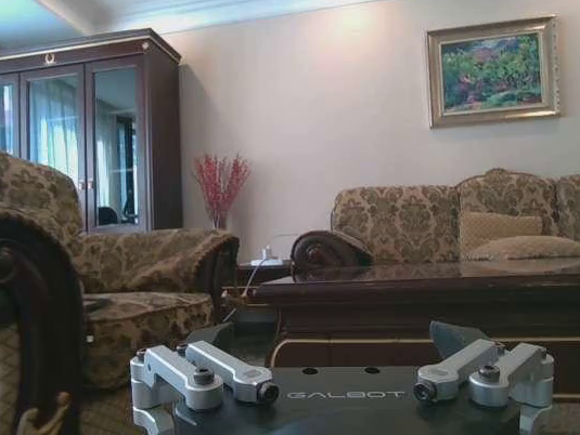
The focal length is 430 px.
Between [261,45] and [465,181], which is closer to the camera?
[465,181]

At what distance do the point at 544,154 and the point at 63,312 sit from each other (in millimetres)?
2737

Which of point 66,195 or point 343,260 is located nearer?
point 66,195

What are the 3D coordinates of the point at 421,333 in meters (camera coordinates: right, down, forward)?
(0.220, 0.196, 0.701)

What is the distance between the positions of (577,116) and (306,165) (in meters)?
1.723

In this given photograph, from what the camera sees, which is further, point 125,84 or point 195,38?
point 195,38

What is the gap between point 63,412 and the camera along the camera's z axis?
0.808 meters

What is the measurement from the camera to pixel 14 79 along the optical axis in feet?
10.014

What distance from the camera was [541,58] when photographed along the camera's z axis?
2618 millimetres

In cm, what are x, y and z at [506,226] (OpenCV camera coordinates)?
(117.2, 4.9, 224.9)

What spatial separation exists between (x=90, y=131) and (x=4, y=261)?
2392 mm

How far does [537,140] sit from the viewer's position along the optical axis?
2606 mm

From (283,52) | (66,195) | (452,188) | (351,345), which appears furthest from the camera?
(283,52)

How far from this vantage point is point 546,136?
2.593m

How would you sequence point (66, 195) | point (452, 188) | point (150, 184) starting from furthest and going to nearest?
1. point (150, 184)
2. point (452, 188)
3. point (66, 195)

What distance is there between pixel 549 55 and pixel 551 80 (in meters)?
0.158

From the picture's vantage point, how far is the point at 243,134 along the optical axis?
10.057ft

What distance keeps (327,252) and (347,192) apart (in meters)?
0.731

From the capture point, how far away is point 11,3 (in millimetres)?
2919

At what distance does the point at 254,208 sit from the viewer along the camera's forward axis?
299.7cm

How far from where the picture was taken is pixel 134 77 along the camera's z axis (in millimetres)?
2848

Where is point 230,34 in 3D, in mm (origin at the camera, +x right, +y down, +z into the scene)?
(-429, -1332, 3160)

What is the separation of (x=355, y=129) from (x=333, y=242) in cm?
118.8
